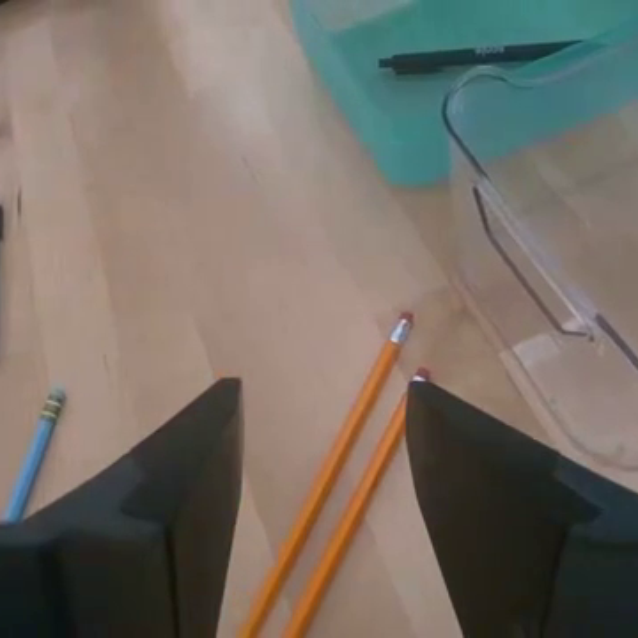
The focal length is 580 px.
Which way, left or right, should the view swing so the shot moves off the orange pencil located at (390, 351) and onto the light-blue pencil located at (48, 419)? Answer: left
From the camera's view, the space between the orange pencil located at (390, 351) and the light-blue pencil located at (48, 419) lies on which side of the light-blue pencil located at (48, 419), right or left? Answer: right
